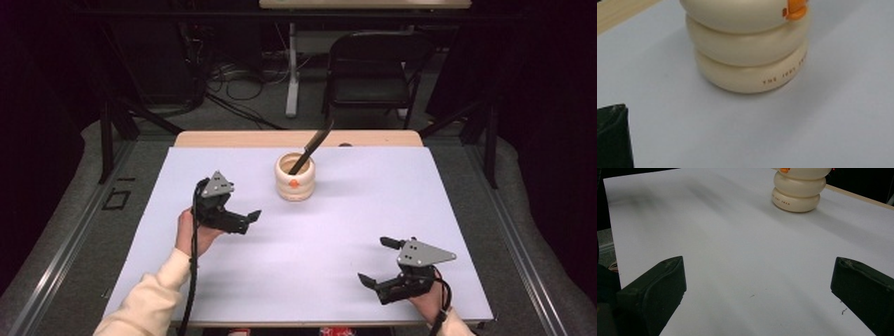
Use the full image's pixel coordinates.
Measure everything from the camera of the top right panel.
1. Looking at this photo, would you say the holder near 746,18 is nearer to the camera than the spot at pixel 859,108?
yes
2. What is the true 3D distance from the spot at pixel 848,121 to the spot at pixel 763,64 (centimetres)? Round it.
Roughly 8cm.
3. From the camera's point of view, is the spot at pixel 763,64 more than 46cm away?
no
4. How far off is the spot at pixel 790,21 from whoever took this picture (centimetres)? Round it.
Looks like 21cm.
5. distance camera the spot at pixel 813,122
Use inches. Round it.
I'd say 9in.
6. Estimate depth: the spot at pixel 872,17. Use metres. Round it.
It's 0.32m away.
